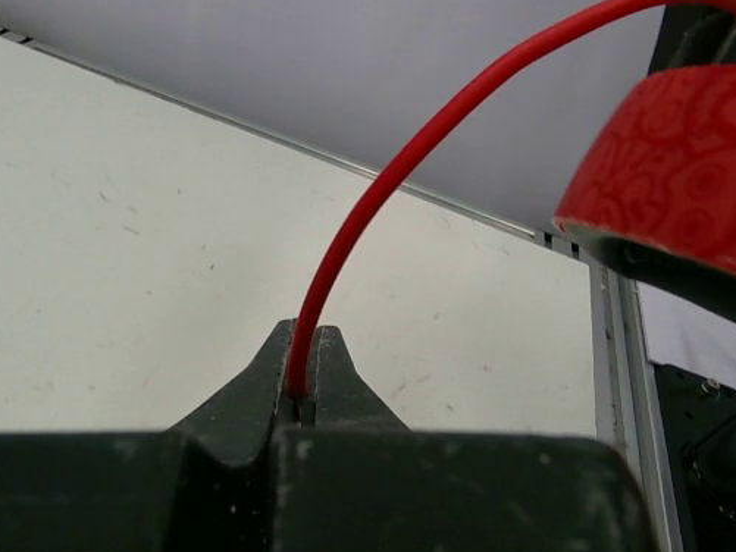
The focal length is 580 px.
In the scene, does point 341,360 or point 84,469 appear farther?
point 341,360

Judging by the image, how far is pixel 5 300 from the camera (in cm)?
34.9

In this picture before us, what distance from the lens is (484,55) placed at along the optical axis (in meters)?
0.543

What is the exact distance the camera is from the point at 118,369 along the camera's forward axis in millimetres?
339

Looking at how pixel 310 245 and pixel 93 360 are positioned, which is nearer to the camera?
pixel 93 360

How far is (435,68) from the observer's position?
0.559m

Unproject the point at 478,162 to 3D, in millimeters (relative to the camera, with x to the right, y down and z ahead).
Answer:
(114, -118, 607)

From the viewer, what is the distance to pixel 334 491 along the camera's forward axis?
0.033 meters

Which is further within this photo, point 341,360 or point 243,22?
point 243,22

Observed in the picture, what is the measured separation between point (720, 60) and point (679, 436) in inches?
13.38

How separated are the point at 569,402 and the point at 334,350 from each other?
34.9 cm

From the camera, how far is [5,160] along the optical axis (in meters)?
0.439

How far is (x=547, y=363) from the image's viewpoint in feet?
1.475

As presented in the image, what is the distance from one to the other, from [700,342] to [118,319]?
0.479 m

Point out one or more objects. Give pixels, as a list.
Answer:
- thin red cable [431, 135]

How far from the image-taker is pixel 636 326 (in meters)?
0.516

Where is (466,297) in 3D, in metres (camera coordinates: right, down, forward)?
(0.080, 0.017, 0.478)

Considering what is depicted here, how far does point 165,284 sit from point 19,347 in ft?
0.331
